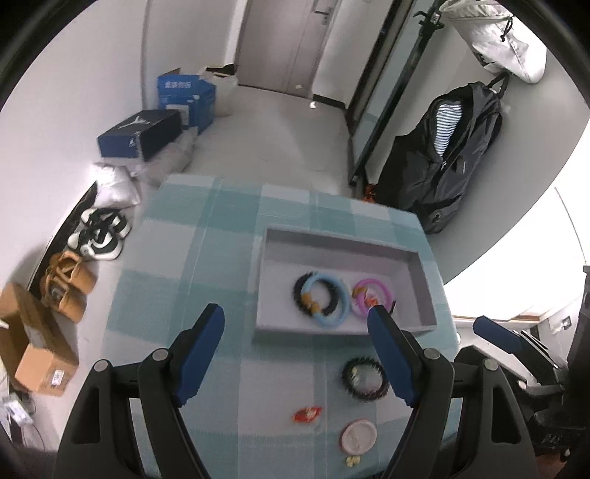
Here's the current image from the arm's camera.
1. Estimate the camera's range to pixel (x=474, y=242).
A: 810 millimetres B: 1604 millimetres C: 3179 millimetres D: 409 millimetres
D: 409 millimetres
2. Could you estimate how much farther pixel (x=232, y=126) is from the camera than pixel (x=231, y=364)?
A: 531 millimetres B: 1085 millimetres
B: 1085 millimetres
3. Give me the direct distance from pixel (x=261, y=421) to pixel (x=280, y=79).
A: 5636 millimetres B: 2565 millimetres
B: 2565 millimetres
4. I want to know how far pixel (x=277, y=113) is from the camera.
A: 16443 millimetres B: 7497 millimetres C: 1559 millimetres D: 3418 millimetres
C: 1559 millimetres
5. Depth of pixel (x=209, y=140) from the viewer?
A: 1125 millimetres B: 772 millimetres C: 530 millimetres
A: 1125 millimetres
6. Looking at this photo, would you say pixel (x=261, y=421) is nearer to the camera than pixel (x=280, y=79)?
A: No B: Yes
B: Yes
